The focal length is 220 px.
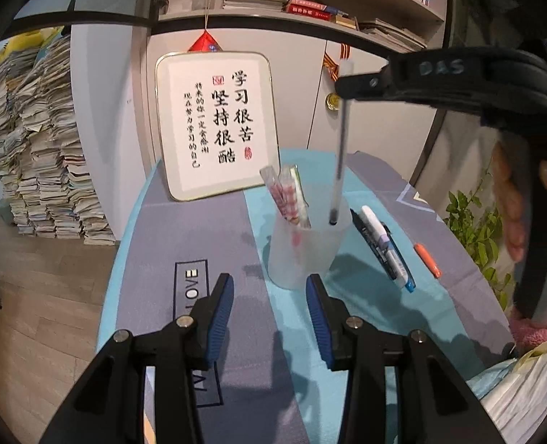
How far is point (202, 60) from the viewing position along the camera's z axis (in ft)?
0.883

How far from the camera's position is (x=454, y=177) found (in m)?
0.697

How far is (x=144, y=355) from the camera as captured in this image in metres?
0.061

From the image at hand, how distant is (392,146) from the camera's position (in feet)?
2.500

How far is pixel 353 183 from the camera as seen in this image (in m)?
0.429

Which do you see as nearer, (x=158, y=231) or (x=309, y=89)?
(x=158, y=231)

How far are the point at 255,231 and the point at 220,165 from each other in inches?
4.90

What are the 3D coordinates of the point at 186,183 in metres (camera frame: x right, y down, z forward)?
(-0.132, -0.059, 0.317)

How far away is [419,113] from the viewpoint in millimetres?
663

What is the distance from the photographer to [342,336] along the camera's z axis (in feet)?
0.237

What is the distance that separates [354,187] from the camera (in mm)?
419

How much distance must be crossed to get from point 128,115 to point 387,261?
2.319 ft

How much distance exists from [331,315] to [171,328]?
6.4 cm

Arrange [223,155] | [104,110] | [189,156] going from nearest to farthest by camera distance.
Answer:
[189,156] → [223,155] → [104,110]

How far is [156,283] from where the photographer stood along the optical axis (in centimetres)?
21.5

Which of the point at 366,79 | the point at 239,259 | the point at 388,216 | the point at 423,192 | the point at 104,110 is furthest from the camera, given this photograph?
the point at 423,192

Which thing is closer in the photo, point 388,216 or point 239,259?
point 239,259

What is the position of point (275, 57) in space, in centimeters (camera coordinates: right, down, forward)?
(0.7, -47.0, 50.5)

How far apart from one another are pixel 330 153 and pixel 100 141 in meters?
0.695

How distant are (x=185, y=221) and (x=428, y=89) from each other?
302 mm

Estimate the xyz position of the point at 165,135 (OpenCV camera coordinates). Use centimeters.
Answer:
(-15.9, -12.8, 28.1)

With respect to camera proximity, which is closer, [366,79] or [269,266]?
[366,79]

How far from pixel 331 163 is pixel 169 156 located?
1.141ft
